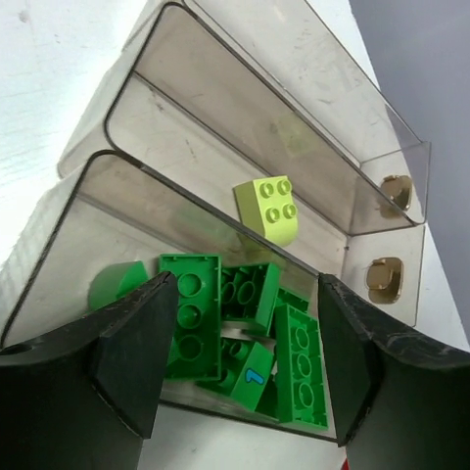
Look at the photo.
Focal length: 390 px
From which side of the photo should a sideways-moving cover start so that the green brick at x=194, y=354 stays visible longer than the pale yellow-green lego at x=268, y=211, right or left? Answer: Right
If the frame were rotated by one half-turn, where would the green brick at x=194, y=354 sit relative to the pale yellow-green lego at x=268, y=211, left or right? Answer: Right
